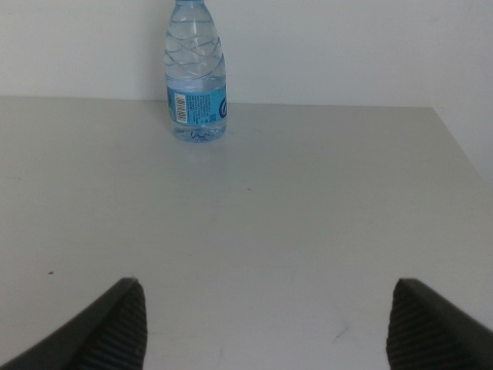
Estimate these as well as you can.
Tell me how far into the scene the bottle seen at x=194, y=58 sits, measured from the camera.
=> 48.7 cm
How far must the arm move sideways so the gripper is aligned with the bottle seen at x=194, y=58?
=> 6.0 cm left
Say whether I should move up or down, in my camera's view, to point at the bottle seen at x=194, y=58.
=> Up
